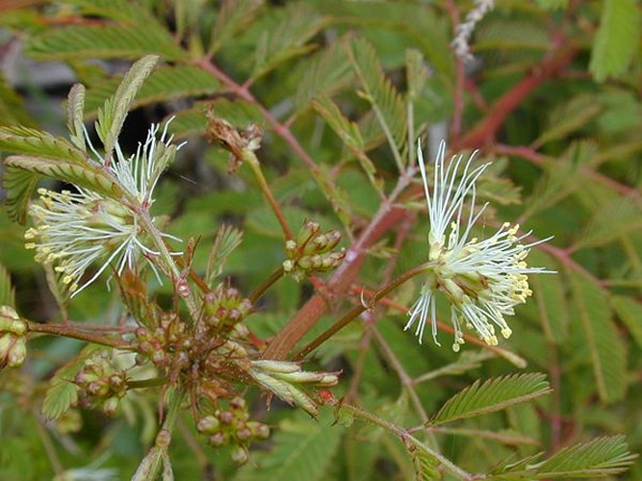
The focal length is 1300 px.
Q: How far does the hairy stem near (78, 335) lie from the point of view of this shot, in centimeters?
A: The camera is 18.6 centimeters from the hairy stem near (78, 335).
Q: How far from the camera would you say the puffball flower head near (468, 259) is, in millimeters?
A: 186 millimeters or so.
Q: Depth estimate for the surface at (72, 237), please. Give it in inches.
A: 7.6 inches from the camera.
